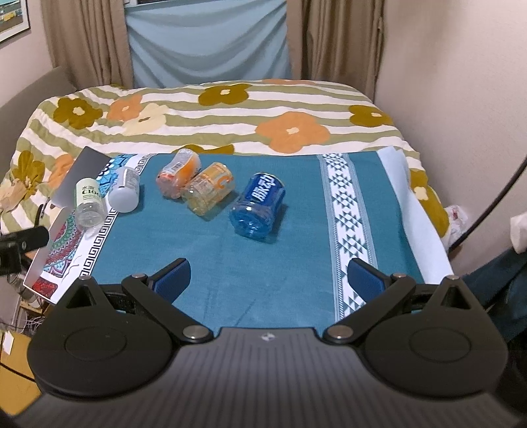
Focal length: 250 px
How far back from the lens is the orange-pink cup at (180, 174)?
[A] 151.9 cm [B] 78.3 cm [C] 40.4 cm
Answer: [C]
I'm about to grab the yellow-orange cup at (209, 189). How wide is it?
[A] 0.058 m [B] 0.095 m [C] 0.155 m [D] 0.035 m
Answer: [A]
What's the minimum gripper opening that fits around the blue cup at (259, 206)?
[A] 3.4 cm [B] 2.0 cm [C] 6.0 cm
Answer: [C]
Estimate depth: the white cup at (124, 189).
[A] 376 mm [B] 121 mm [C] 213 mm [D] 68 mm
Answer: [A]
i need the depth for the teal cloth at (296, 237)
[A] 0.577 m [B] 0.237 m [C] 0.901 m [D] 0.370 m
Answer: [D]
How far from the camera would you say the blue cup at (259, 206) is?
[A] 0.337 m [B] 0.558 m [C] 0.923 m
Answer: [A]
